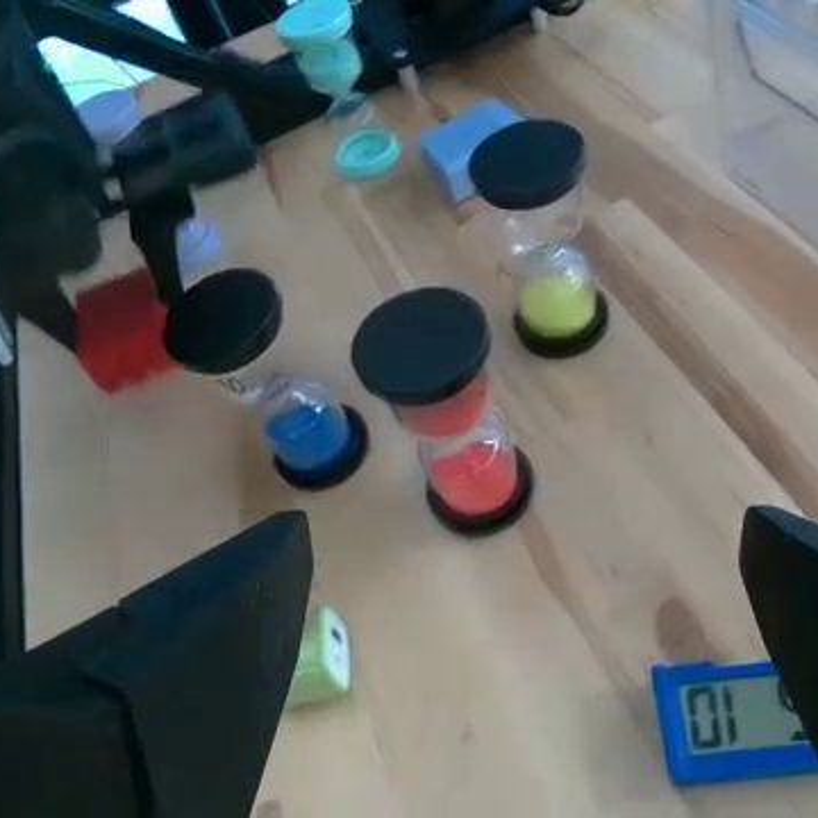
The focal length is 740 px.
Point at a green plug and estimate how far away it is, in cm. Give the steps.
Pixel: (323, 655)
Edges: (315, 706), (338, 616)
Size in the image = √((338 − 315)² + (706 − 616)²) = 93 px
Actual size ≈ 3.3 cm
Depth = focal length × actual size / size in the image = 740 × 3.3 / 93 = 26.3 cm
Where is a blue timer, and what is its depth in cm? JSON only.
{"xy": [728, 716], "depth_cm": 23.3}
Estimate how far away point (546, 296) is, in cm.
33.7
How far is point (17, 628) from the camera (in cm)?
33.3
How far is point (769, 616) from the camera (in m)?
0.098
